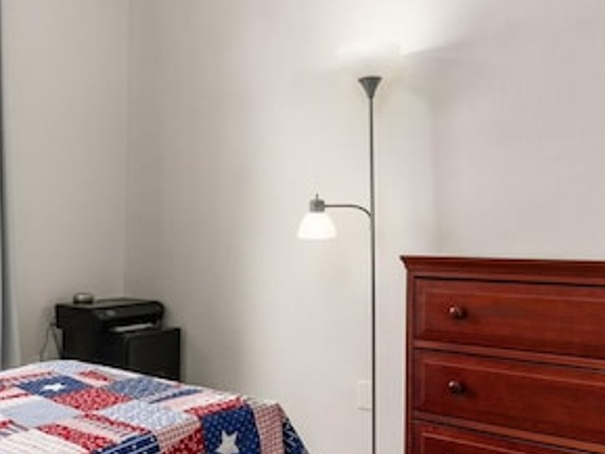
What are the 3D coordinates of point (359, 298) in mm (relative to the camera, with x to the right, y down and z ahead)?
(246, 312, 2869)

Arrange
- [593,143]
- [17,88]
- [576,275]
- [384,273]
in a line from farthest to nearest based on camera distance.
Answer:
[17,88], [384,273], [593,143], [576,275]

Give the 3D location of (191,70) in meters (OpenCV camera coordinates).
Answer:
(-0.58, -0.81, 3.51)

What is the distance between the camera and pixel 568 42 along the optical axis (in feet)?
7.80

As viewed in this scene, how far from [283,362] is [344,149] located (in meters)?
1.03

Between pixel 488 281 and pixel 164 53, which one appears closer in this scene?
pixel 488 281

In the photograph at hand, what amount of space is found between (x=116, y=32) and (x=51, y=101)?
23.6 inches

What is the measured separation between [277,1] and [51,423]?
223 centimetres

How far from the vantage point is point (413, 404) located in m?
2.16

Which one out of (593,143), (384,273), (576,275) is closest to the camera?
(576,275)

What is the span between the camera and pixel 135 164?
3.75m

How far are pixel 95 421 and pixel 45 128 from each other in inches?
83.1

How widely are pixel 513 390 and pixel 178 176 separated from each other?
216cm

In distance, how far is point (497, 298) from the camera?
2.02 meters

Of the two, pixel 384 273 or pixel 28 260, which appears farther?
pixel 28 260

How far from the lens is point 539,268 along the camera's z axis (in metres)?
1.94

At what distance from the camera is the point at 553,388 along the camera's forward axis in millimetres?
1912

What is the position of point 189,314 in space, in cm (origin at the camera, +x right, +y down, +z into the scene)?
(-59, 46, 346)

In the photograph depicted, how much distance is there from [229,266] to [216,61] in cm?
104

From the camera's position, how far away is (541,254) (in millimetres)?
2395

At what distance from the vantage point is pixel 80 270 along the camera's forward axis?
3.56 meters

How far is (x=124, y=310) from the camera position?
328cm

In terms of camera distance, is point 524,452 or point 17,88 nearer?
point 524,452
